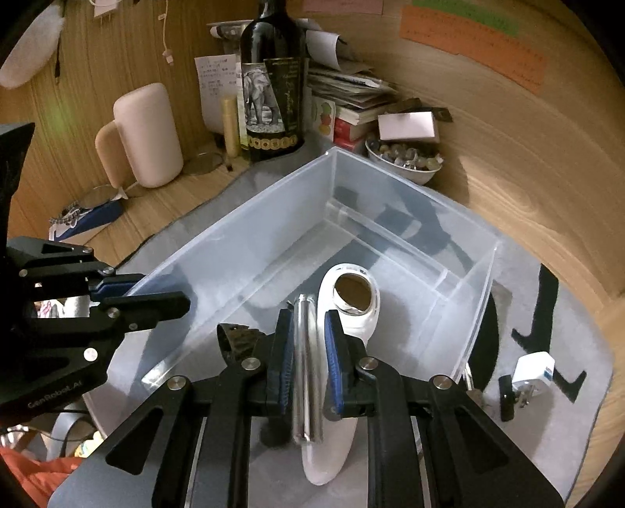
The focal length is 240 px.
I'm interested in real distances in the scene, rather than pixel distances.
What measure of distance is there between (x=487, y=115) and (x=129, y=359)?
481 mm

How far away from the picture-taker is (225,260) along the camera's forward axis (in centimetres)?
16.1

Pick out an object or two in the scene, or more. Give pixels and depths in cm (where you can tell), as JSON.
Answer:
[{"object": "silver metal tube", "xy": [307, 371], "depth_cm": 10.4}, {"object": "white plug adapter", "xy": [533, 372]}]

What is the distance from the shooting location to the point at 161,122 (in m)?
0.241

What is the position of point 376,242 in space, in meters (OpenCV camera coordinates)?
(0.068, -0.016, 0.226)

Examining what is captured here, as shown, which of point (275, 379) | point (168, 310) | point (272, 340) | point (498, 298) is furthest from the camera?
point (498, 298)

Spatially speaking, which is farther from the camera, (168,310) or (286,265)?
(286,265)

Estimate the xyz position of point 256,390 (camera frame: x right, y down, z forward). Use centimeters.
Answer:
(-1.7, 4.4, 7.1)

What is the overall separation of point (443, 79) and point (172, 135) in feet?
1.271

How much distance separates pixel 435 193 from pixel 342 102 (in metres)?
0.163

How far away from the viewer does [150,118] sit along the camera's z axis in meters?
0.223

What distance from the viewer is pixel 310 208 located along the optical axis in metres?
0.218

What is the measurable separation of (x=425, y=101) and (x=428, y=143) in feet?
0.230

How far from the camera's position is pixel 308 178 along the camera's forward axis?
0.616ft

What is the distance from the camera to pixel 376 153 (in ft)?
0.905

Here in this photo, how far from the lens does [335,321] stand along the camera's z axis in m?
0.108

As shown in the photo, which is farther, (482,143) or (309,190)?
(482,143)

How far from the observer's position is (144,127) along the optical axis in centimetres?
22.5
